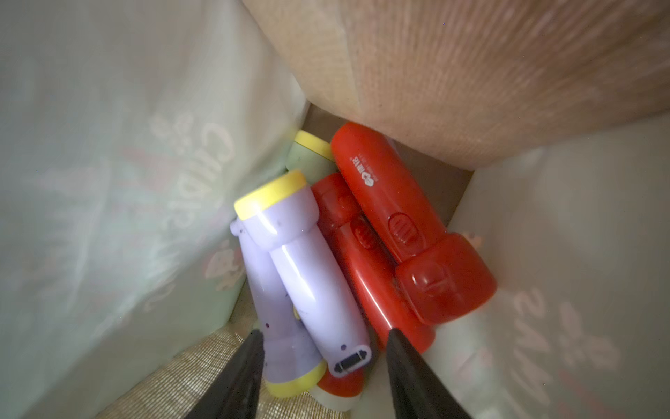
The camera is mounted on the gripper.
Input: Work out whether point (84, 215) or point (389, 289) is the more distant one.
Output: point (389, 289)
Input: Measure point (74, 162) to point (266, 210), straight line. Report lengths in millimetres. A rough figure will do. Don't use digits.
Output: seventy-seven millimetres
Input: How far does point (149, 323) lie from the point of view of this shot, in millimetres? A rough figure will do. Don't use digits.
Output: one hundred forty-seven millimetres
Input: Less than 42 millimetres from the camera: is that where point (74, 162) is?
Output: no
